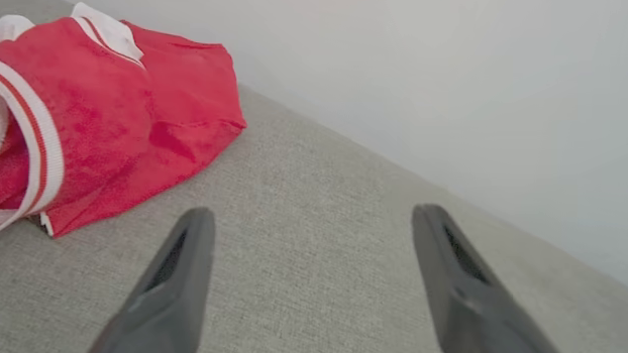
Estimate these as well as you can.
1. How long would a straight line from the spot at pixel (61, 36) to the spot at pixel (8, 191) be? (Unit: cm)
Roughly 8.5 centimetres.
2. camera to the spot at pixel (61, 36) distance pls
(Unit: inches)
Depth: 9.9 inches.
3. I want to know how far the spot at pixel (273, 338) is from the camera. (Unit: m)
Looks like 0.253 metres.
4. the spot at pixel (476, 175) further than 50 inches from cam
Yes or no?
no
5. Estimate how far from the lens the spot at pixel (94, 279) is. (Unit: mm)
I'd say 236 millimetres.
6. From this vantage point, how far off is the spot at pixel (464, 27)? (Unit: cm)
54.1 centimetres from the camera.
